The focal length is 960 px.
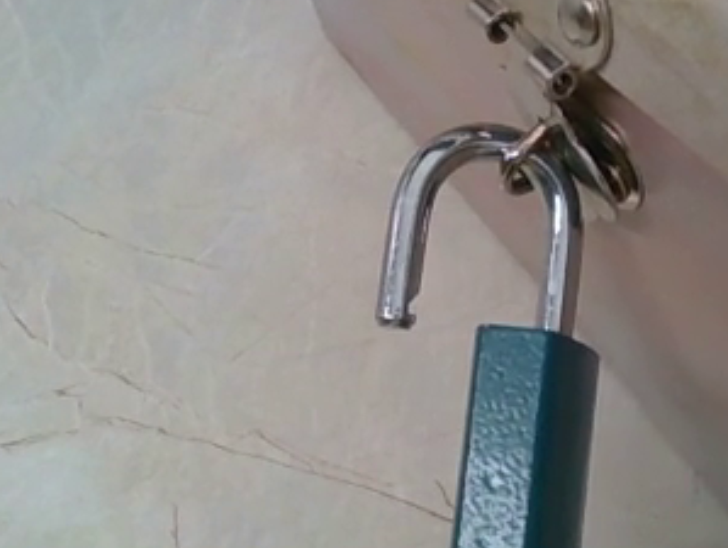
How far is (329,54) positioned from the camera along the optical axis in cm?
21.1

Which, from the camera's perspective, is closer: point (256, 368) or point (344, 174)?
point (256, 368)

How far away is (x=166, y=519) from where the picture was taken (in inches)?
5.97

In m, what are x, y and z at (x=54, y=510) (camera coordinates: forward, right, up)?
(0.159, -0.049, -0.038)

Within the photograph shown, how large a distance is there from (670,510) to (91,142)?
144mm

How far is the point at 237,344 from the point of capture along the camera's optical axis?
0.556ft

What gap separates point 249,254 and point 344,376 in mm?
35

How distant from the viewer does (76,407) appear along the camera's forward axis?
0.559 feet

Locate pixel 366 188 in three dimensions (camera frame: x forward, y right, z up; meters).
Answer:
(0.184, 0.001, 0.016)

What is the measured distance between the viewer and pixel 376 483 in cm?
14.6

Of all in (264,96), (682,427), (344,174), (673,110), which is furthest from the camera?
(264,96)

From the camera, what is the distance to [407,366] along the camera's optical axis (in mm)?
157

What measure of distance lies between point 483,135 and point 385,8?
6.0 cm

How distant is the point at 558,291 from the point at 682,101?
27 millimetres

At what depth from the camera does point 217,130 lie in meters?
0.206

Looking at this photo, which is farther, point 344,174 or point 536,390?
point 344,174

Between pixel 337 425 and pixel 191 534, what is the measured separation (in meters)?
0.028

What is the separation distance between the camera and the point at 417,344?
159mm

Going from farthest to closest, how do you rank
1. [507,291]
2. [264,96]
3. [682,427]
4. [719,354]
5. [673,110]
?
[264,96], [507,291], [682,427], [719,354], [673,110]

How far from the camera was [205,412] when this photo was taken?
16.2 cm

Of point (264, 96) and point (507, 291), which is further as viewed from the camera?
point (264, 96)

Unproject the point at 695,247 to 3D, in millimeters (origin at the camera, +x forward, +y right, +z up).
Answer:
(89, 32, 3)

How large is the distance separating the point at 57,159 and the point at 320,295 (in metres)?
0.076
